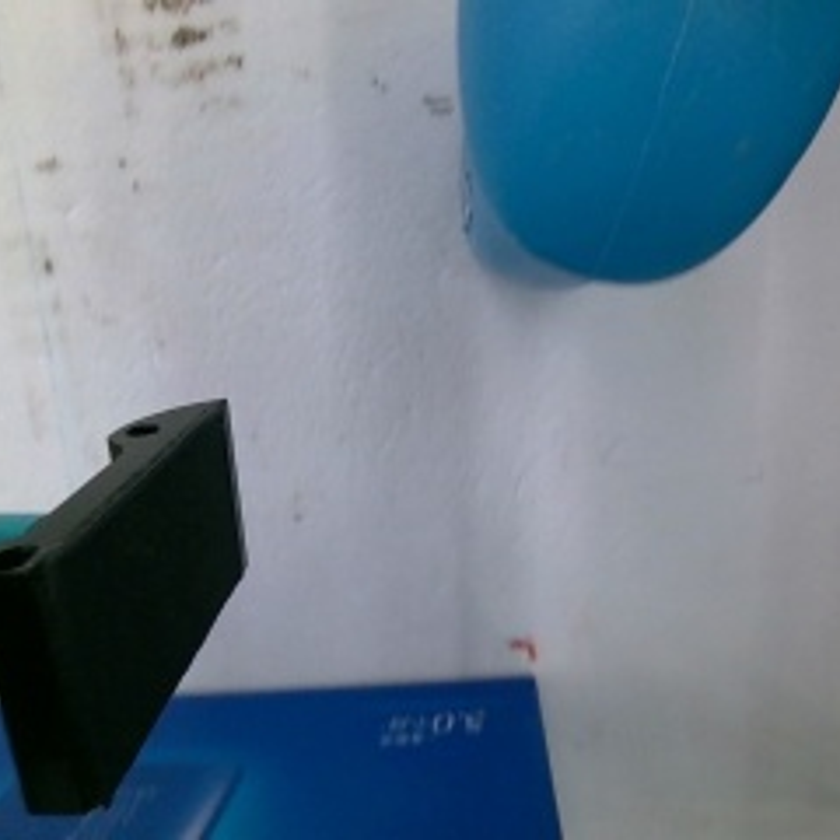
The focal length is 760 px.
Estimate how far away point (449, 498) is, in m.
0.26
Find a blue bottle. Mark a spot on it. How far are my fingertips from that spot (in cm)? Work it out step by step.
Where the fingertips would meet: pixel (562, 470), depth ~ 11.4 cm
Blue bottle: pixel (642, 103), depth ~ 8.7 cm
Forward = object depth - fingertip depth = 8.7 - 11.4 = -2.7 cm
Right of the fingertips ~ 0.7 cm
Down from the fingertips ~ -4.4 cm
Distance = sqrt(forward**2 + right**2 + down**2) = sqrt((-2.7)**2 + 0.7**2 + (-4.4)**2) = 5.2 cm
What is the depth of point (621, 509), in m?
0.27
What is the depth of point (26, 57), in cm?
23.5
